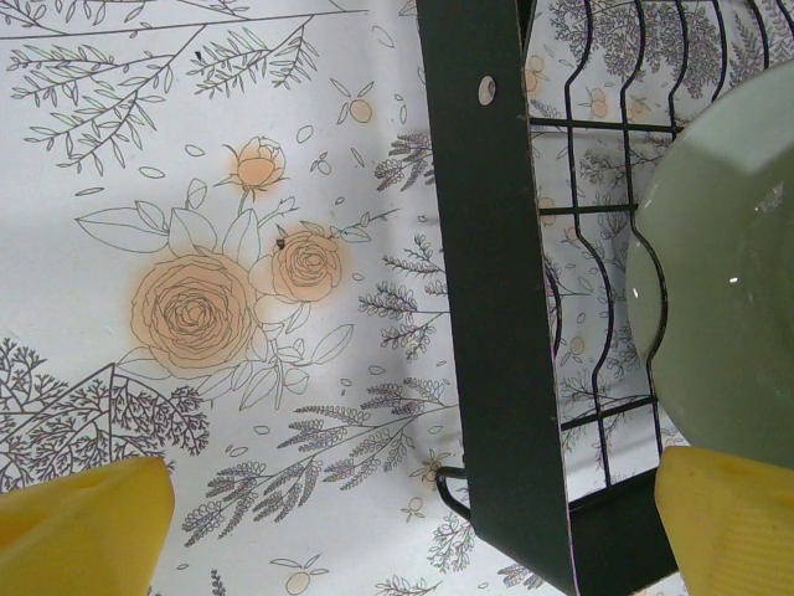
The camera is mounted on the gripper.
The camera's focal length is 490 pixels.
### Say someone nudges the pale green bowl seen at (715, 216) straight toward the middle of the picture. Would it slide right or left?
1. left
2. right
1. left

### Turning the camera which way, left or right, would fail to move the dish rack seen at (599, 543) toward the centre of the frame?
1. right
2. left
2. left

